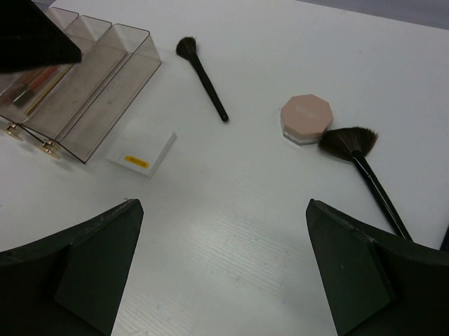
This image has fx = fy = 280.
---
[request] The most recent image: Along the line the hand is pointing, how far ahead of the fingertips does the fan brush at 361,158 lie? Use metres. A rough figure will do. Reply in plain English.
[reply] The gripper's remaining advance to be level with the fan brush at 361,158 is 0.15 meters.
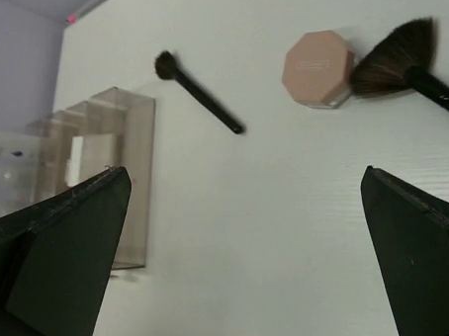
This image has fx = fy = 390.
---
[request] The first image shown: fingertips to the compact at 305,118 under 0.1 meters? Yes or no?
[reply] no
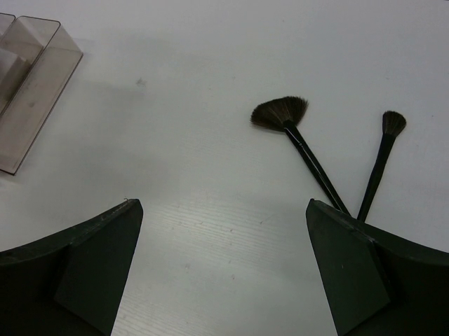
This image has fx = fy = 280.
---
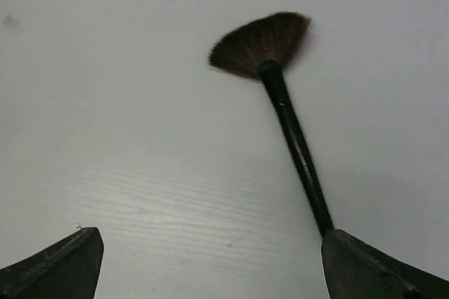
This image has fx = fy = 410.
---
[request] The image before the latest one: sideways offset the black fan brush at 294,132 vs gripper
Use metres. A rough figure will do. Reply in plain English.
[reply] To line the gripper up with the black fan brush at 294,132, it needs to move 0.09 meters to the right.
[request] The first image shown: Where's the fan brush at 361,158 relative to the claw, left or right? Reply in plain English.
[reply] In the photo, the fan brush at 361,158 is found to the right of the gripper.
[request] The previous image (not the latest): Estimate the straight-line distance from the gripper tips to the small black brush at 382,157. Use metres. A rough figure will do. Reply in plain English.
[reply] Distance from the fingertips to the small black brush at 382,157: 0.27 meters.
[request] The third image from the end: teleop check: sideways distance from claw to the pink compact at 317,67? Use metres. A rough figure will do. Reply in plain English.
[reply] Relative to the jaws, the side-to-side position of the pink compact at 317,67 is 0.06 meters to the right.
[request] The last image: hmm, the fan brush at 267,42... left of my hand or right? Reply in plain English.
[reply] Compared with the jaws, the fan brush at 267,42 is off to the right.
